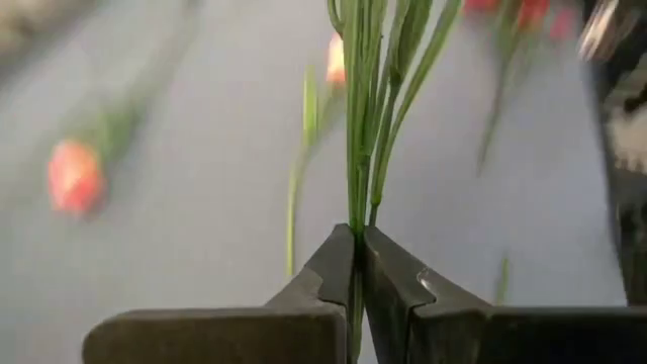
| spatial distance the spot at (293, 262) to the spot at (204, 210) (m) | 0.103 |
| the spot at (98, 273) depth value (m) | 0.280 |
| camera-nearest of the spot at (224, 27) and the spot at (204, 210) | spot at (204, 210) |
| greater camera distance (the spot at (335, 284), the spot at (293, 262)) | spot at (293, 262) |
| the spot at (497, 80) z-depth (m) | 0.449 |
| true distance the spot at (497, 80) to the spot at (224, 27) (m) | 0.395 |
